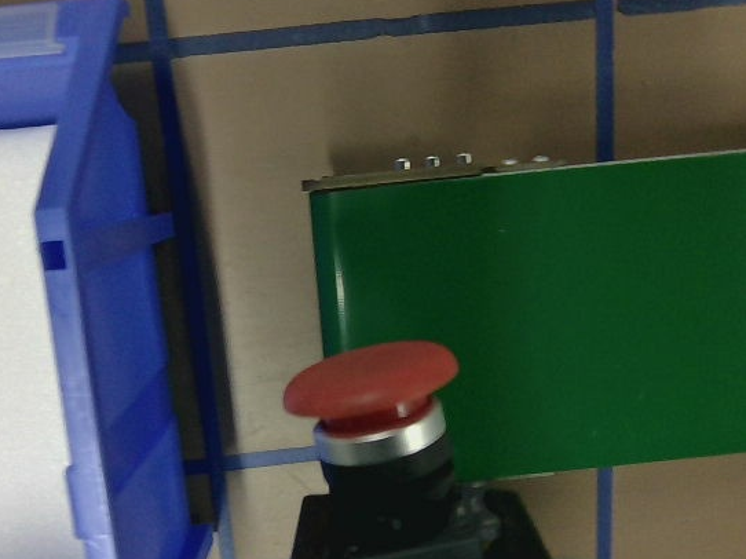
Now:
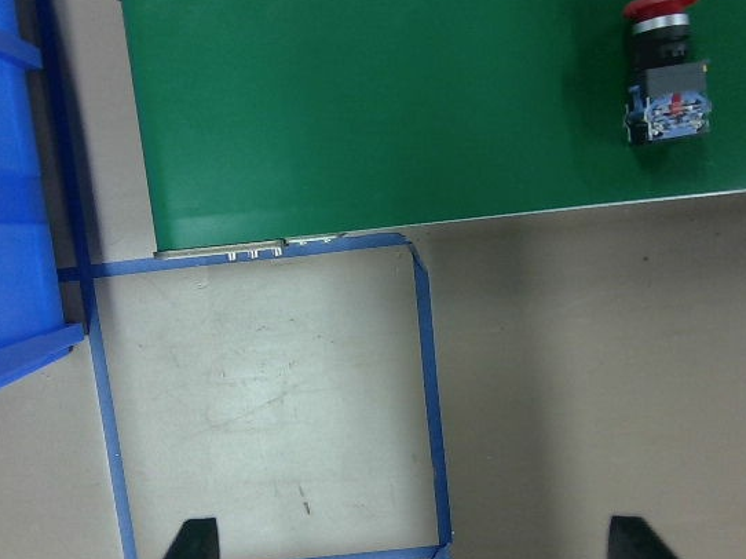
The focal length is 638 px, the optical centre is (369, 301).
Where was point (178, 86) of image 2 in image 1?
[377, 303]
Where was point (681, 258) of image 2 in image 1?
out of view
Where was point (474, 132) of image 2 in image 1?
[727, 361]
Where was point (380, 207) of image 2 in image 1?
[608, 443]
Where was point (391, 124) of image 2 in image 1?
[631, 351]
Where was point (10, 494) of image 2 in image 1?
out of view
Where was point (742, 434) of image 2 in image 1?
out of view
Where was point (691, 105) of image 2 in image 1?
out of view
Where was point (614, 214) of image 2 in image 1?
out of view
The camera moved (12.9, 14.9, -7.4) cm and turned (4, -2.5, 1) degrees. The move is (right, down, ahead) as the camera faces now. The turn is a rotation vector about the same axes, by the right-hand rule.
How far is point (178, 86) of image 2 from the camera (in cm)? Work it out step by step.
Same point in image 1: (377, 303)
Lens distortion: small
With the camera's turn undone = (377, 303) rotated by (-4, 2.5, -1) degrees = (405, 347)
Parallax in y = 347 - 86 = 261 px
Pixels from centre = 347 - 301 = 46 px
Depth = (focal length * move down - pixels from centre * move ahead) / parallax = (638 * 14.9 - 46 * (-7.4)) / 261 = (9506.2 - (-340.4)) / 261 = 9846.6 / 261 = 37.7 cm
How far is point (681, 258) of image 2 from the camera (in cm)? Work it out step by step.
Same point in image 1: out of view, so can't triangulate
Depth by eye: about 45.5 cm
